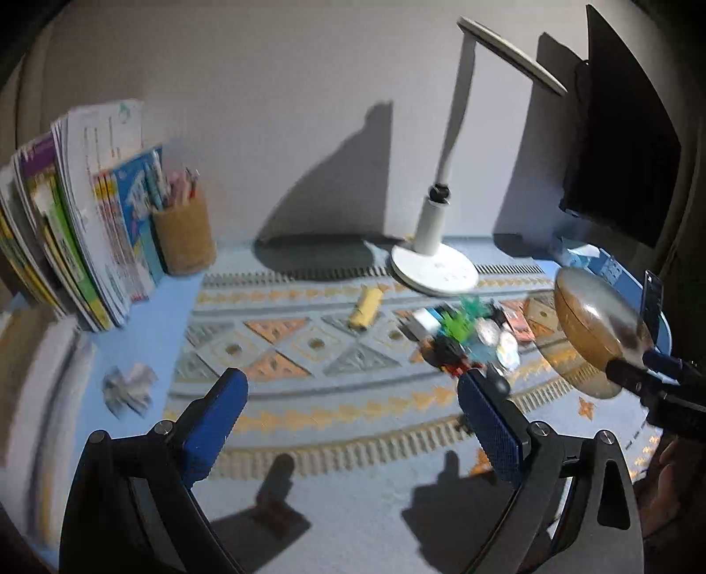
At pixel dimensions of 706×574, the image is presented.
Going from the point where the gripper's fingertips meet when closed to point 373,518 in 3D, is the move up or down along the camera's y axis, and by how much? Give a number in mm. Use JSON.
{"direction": "down", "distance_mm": 153}

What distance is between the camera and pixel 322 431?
0.235 metres

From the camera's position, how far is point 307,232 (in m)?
0.488

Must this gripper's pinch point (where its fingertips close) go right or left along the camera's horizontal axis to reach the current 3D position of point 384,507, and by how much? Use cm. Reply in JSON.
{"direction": "right", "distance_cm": 2.9}

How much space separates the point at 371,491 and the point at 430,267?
0.353 m

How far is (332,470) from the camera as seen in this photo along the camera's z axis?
205 mm

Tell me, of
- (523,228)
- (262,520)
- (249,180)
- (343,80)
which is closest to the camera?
(262,520)

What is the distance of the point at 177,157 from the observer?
34.0cm

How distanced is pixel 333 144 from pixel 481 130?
0.284 metres

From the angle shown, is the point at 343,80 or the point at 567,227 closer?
the point at 343,80

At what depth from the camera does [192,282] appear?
38.2 centimetres

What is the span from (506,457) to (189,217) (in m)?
0.436

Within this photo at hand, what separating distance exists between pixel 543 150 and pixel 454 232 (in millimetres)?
307

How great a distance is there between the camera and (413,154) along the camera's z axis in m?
0.422

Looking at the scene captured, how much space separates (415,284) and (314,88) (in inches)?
13.66

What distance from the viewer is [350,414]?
253 millimetres

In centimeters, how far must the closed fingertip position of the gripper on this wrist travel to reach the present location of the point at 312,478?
14.6

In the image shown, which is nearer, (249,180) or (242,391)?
(242,391)

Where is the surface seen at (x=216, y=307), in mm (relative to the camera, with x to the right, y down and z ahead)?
(-187, 17, 347)

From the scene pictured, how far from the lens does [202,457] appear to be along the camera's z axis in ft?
0.223

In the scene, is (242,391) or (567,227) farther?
(567,227)

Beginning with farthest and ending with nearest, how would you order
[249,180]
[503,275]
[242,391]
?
1. [503,275]
2. [249,180]
3. [242,391]

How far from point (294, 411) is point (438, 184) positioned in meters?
0.384

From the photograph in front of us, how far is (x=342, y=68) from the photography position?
30.9 centimetres

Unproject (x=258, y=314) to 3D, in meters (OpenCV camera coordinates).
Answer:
(-0.121, 0.025, 0.346)

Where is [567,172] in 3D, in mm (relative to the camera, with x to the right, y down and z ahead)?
(477, -270, 407)

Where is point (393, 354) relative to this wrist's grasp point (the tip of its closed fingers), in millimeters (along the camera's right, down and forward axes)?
(52, 37, 187)
